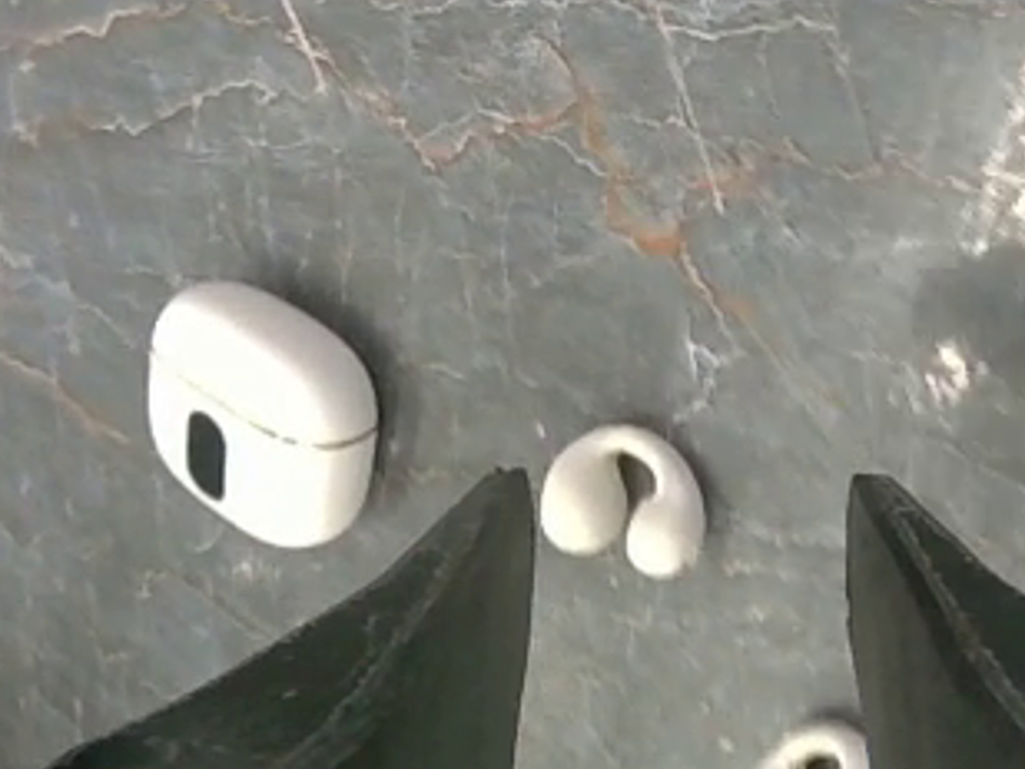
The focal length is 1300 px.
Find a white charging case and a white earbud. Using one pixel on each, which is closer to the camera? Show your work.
White charging case: at (260, 402), depth ≈ 23.6 cm
White earbud: at (585, 502), depth ≈ 21.1 cm
Depths: 21.1 < 23.6
Closer to the camera: white earbud
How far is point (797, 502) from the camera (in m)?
0.20
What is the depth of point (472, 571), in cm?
11.1
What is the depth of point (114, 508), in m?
0.32
